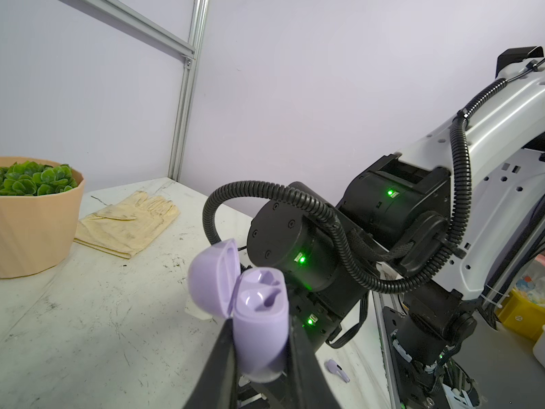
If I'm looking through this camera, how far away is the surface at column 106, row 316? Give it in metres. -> 0.297 m
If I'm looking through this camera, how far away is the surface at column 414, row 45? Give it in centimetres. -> 56.5 cm
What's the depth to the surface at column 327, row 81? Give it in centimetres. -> 63.7 cm
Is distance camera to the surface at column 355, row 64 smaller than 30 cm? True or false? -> False
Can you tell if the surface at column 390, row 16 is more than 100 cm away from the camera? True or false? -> False
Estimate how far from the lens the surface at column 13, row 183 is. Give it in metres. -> 0.284 m
